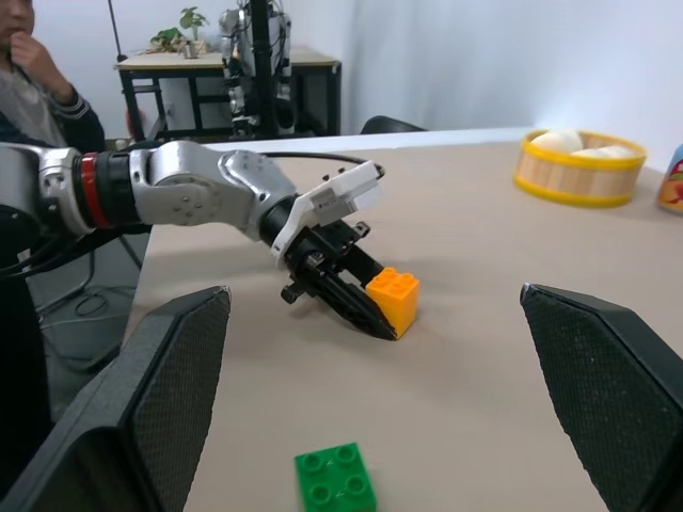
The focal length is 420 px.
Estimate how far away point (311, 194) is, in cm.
30.6
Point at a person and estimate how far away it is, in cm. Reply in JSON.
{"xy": [27, 63], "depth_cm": 104.1}
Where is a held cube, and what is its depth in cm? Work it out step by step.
Pixel: (392, 299)
Endpoints: (381, 271), (414, 319)
Apparent span = √((414 - 381)² + (319 - 271)²) = 58 px
True span ≈ 4.5 cm
Depth = focal length × true span / apparent span = 420 × 4.5 / 58 = 32.6 cm
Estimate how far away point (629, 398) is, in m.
0.07
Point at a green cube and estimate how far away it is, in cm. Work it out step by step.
Pixel: (335, 480)
Endpoints: (299, 491), (368, 476)
Apparent span = √((368 - 299)² + (491 - 476)²) = 71 px
True span ≈ 3.1 cm
Depth = focal length × true span / apparent span = 420 × 3.1 / 71 = 18.3 cm
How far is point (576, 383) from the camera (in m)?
0.08
